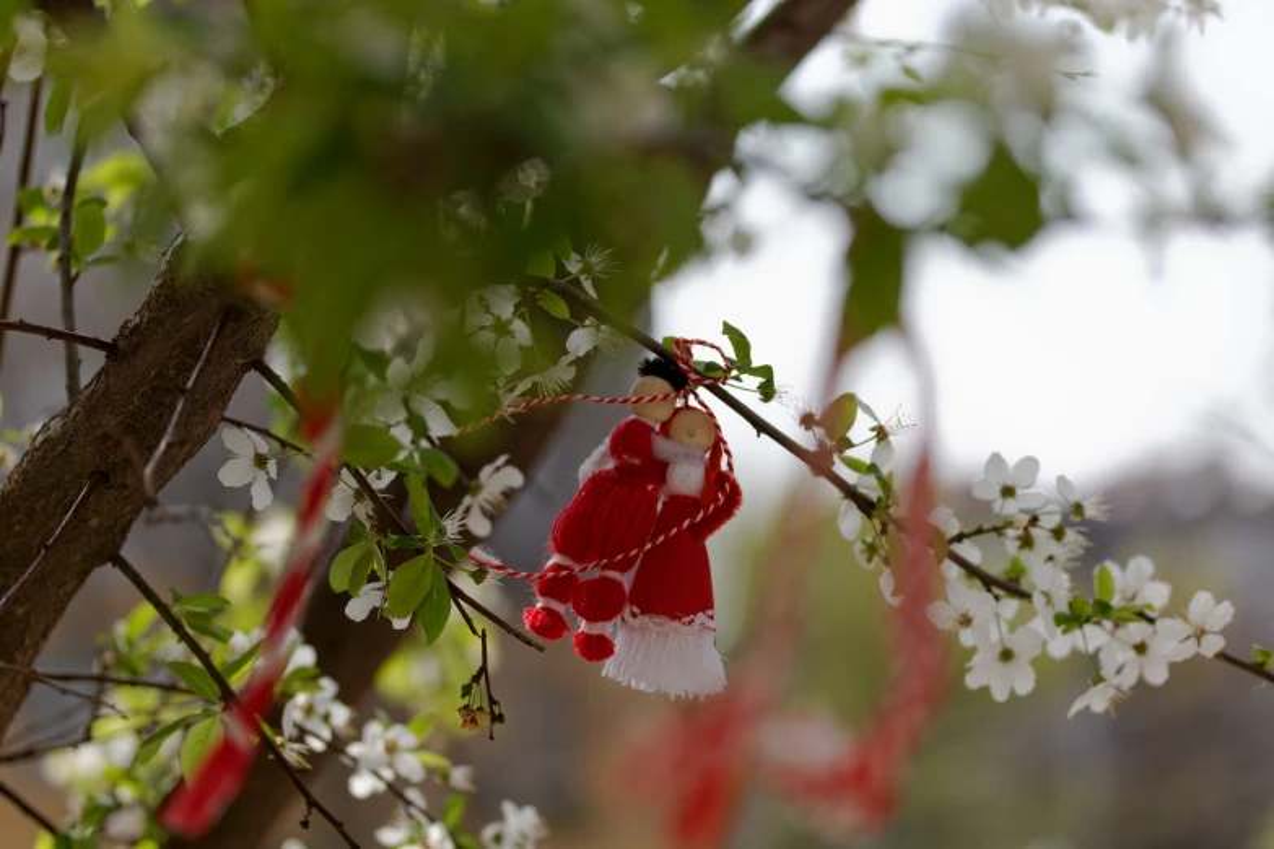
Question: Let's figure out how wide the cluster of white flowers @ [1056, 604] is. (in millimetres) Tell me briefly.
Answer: About 64 millimetres.

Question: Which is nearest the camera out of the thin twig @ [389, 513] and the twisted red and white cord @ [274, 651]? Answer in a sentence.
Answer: The twisted red and white cord is the nearer one.

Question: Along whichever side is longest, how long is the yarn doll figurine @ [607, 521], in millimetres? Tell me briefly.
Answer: Best guess, 79 millimetres.

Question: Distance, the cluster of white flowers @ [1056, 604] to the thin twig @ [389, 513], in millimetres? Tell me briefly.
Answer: 196 millimetres

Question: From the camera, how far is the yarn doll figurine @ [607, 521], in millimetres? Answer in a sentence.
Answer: The depth is 443 millimetres.

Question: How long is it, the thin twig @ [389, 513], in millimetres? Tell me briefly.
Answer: around 106 millimetres

